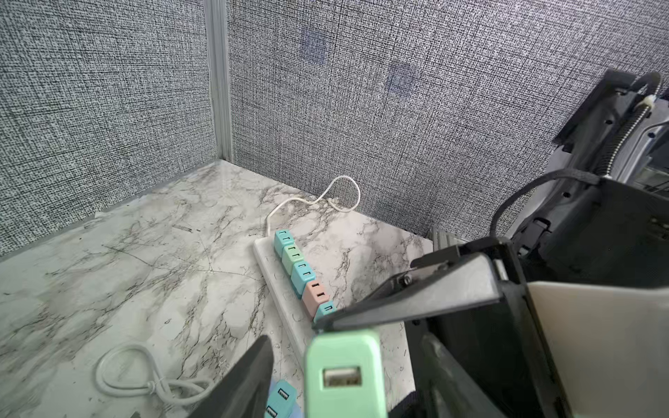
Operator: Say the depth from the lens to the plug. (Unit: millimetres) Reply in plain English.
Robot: Measured from the camera, the plug is 77 millimetres away.
